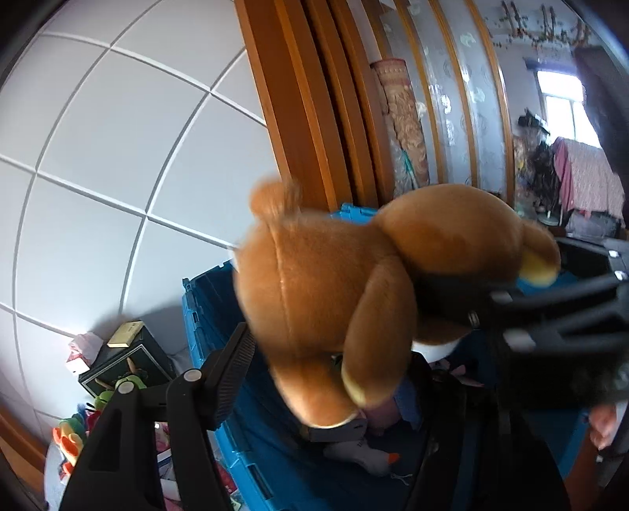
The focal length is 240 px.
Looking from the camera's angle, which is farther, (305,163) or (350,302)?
(305,163)

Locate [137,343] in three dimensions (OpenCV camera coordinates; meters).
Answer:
(-0.462, 0.204, 0.482)

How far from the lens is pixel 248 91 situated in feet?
2.056

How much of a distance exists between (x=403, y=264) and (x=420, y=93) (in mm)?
1389

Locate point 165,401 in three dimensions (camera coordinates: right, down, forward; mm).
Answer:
(-51, 47, 61)

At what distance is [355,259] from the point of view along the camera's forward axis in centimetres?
7.9

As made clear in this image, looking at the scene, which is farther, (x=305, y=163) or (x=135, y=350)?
(x=305, y=163)

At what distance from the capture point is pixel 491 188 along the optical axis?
40.53 inches

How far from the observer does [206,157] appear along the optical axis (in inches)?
24.48

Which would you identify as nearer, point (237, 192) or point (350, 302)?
point (350, 302)

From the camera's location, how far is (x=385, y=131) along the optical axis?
870 millimetres

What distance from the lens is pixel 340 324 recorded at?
0.073 meters

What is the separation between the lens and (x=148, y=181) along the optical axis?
53.0 centimetres

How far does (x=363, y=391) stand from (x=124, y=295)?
754 millimetres

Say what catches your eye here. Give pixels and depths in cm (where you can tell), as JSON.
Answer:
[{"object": "dark box", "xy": [146, 361], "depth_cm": 50.0}, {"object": "white tiled wall", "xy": [118, 138]}]

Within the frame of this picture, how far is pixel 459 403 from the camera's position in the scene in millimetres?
57

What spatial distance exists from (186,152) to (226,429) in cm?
69.7

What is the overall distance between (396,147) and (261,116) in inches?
24.19
